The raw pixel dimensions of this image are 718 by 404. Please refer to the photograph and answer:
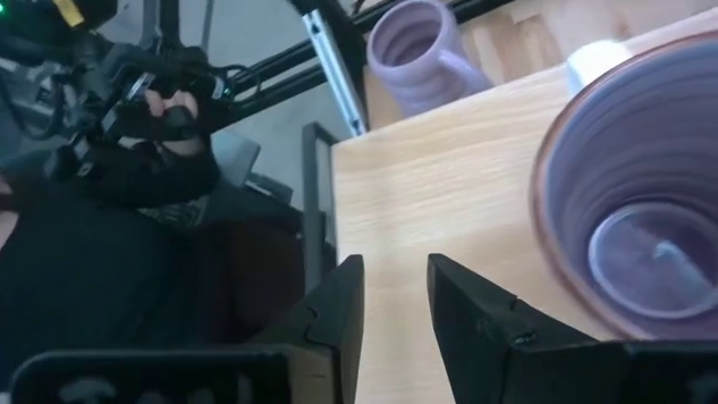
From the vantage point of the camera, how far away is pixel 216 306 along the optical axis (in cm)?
74.5

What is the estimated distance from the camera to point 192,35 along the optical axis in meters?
2.41

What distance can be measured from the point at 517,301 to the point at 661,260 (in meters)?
0.13

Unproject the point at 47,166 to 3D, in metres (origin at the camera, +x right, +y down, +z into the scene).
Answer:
(-0.339, -0.039, 0.396)

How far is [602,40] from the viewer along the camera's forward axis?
35.9 centimetres

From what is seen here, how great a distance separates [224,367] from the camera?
0.117 feet

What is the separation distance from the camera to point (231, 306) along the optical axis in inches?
30.46

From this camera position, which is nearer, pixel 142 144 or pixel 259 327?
pixel 142 144

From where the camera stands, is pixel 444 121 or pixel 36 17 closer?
pixel 444 121

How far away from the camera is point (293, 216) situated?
0.82 meters

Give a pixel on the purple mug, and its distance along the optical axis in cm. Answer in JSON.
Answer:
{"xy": [642, 225], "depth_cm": 16.5}

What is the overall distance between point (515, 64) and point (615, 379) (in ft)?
1.36

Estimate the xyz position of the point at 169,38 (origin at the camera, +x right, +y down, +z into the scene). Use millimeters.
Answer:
(-252, -218, 487)

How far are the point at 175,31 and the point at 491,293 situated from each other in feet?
1.88

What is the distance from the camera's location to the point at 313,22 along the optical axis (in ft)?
1.35

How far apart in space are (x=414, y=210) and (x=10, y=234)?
56.6 cm

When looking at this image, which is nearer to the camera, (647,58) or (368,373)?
(647,58)

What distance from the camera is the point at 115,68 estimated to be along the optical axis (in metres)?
0.35
